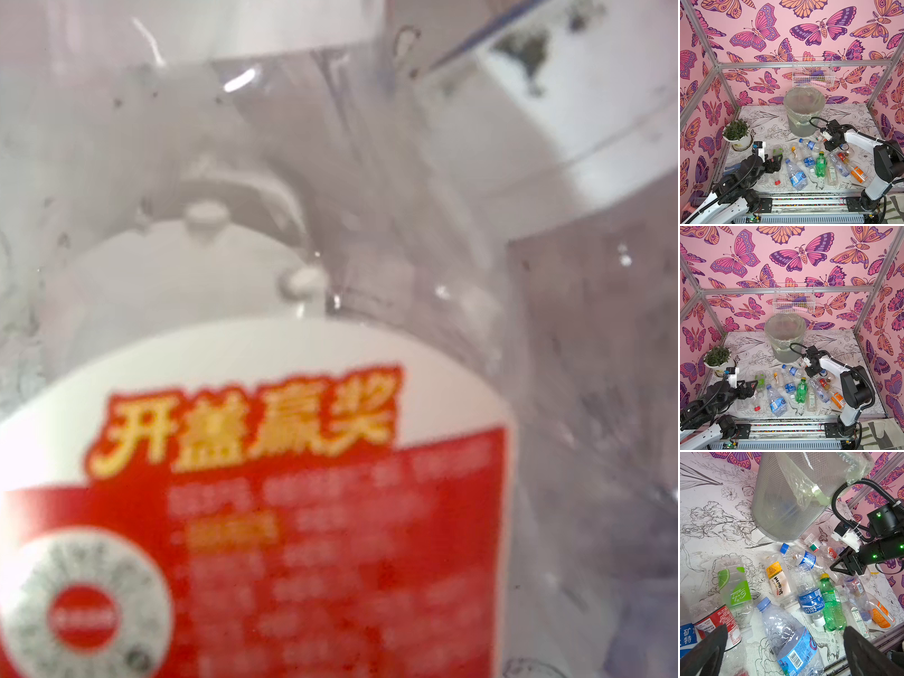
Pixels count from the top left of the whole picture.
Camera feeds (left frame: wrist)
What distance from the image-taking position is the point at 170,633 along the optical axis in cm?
5.3

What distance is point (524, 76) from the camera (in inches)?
3.19

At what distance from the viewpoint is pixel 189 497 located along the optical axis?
5.2 cm

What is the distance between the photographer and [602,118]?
81 mm

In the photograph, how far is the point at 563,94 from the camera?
0.265 feet

